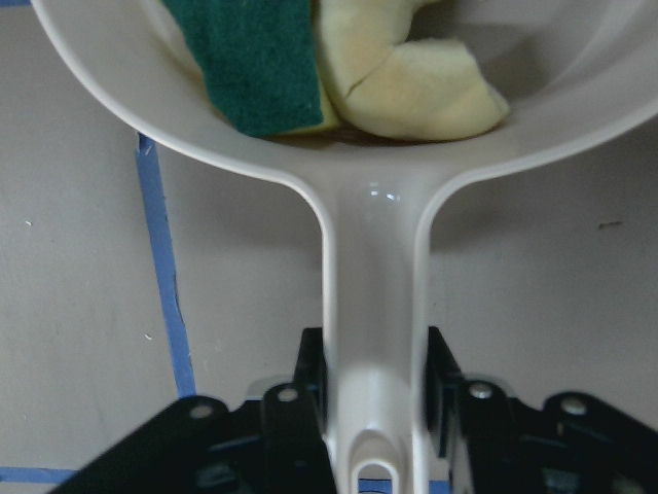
What's the depth to the spot at pixel (195, 383)?
228 millimeters

How far away does the spot at pixel (389, 245) sit from the point where this was shot?
141 millimeters

Kindly provide the distance between the spot at pixel (195, 383) and the spot at pixel (221, 92).
139 millimeters

For this image, determine the depth of the spot at pixel (102, 214).
214 millimeters

Distance of the spot at pixel (122, 153) from the lens?
208 millimeters

how far the spot at pixel (102, 214) from the spot at pixel (626, 236)
229 millimeters

Along the viewing direction, how far away is the spot at pixel (626, 236)?
200 millimeters

